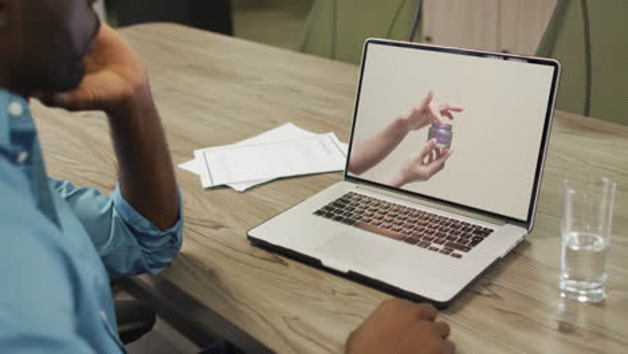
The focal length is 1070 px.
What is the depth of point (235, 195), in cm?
165.8
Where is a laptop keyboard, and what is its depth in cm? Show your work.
Pixel: (405, 224)
Edge pixels: (316, 211), (481, 242)
Size in pixels = sqrt((481 - 316)**2 + (242 - 211)**2) = 168 px
True size ~ 23.4 cm
Depth = focal length * true size / size in pixels = 1070 * 23.4 / 168 = 149.0 cm
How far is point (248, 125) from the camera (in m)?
1.951
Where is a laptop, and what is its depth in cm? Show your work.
Pixel: (428, 170)
Edge pixels: (334, 272), (536, 58)
Size in pixels = sqrt((536 - 334)**2 + (272 - 58)**2) = 294 px
True size ~ 41.3 cm
Depth = focal length * true size / size in pixels = 1070 * 41.3 / 294 = 150.3 cm
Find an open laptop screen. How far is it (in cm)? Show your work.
Pixel: (464, 126)
Edge pixels: (357, 102), (545, 145)
Size in pixels = sqrt((545 - 357)**2 + (145 - 102)**2) = 193 px
True size ~ 27.4 cm
Depth = focal length * true size / size in pixels = 1070 * 27.4 / 193 = 151.9 cm
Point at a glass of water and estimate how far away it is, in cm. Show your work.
Pixel: (585, 238)
Edge pixels: (581, 301), (589, 180)
Size in pixels = sqrt((589 - 581)**2 + (301 - 180)**2) = 121 px
True size ~ 15.4 cm
Depth = focal length * true size / size in pixels = 1070 * 15.4 / 121 = 136.2 cm
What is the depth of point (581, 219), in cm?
137.7
